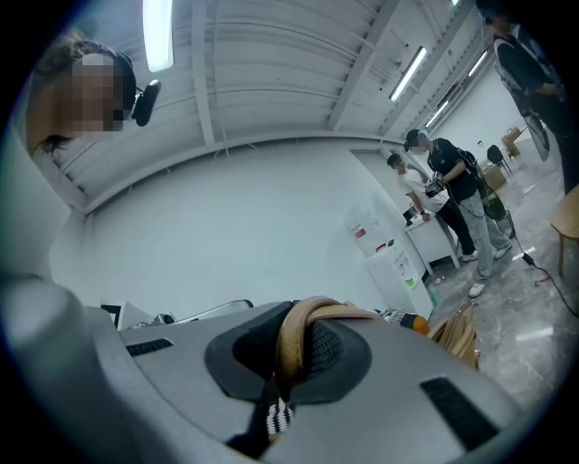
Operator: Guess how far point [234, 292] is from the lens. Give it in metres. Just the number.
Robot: 0.95
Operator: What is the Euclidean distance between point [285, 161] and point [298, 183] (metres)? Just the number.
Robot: 0.39
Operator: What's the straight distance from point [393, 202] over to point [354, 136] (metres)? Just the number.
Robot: 1.53
